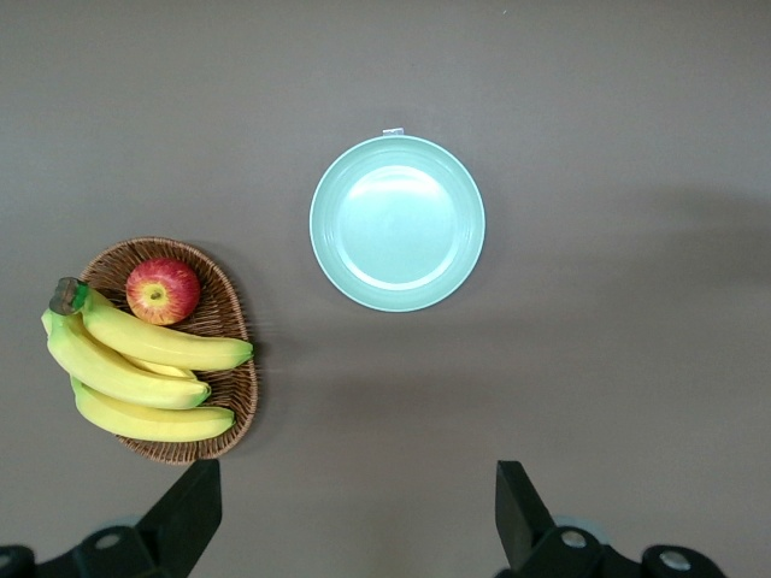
<question>Depth to the basket @ (229, 325), please. Answer in metres. No need to be exact. Number only.</question>
<answer>0.55</answer>
<question>What left-right shift would put the TCP in line with the basket @ (229, 325) (metres)? No need to be exact. Number only. Use signs: + is right.</question>
<answer>-0.18</answer>
